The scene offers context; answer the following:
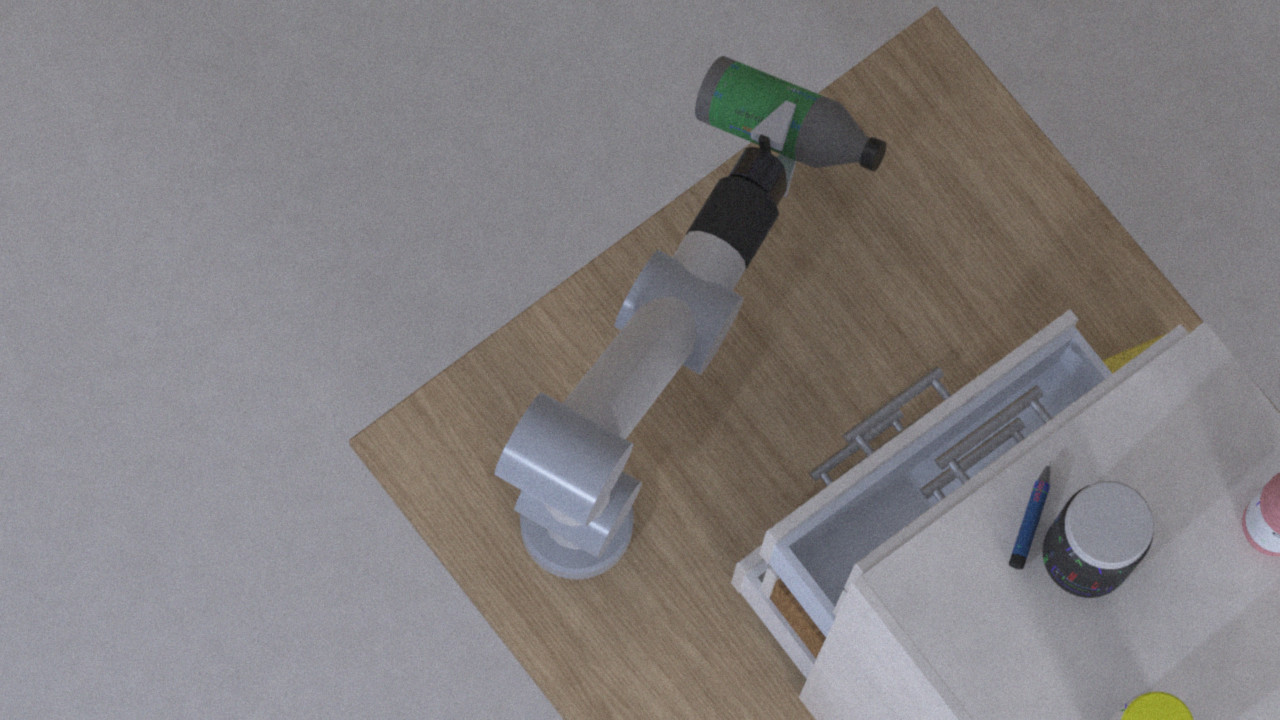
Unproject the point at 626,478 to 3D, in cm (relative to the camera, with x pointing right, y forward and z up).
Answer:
(-1.2, 319.7, -10.9)

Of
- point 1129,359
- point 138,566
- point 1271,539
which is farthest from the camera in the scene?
point 138,566

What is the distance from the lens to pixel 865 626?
2.83 meters

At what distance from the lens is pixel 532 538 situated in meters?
3.30

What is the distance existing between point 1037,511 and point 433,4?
5.591ft

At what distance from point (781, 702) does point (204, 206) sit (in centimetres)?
123.0

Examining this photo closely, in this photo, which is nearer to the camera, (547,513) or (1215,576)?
(1215,576)

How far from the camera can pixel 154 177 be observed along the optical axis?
420.9cm

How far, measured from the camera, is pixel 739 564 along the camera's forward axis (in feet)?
10.57

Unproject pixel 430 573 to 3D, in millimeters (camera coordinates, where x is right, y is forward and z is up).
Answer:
(-247, 4094, -251)

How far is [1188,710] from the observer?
2641 mm

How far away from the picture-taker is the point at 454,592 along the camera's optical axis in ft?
13.41

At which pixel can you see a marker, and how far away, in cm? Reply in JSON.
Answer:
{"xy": [1031, 519], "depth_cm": 277.0}

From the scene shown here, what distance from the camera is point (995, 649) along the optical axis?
9.040 feet

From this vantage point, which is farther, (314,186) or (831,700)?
(314,186)

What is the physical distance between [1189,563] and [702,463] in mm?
694

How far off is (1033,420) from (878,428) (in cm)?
20.9

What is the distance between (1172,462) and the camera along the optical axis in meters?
2.80
